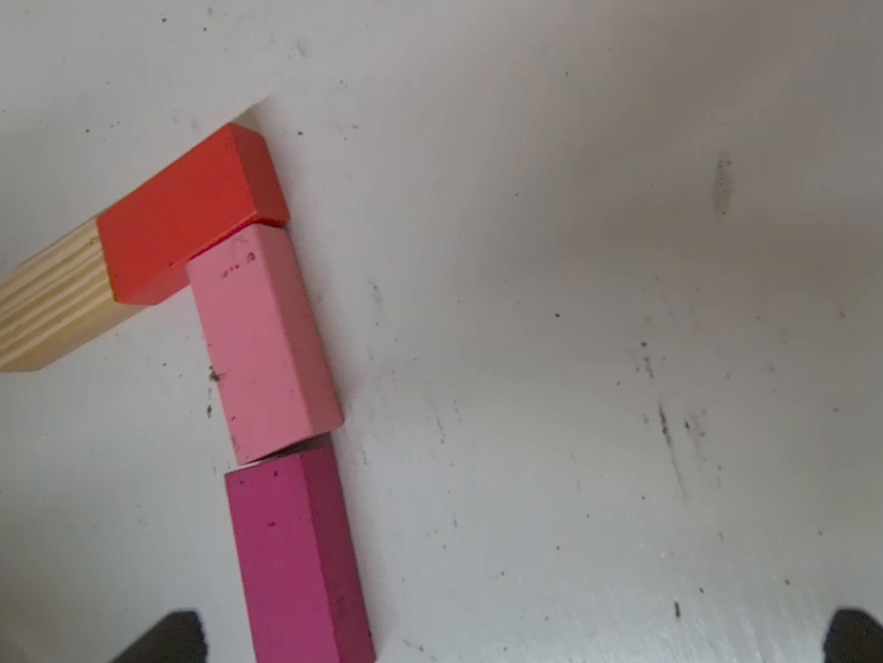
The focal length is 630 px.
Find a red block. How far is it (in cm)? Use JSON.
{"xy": [216, 189], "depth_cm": 19.2}
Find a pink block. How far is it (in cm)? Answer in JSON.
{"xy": [290, 523], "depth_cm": 17.9}
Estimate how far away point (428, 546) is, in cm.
18.3
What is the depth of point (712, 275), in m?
0.163
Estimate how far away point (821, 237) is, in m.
0.156
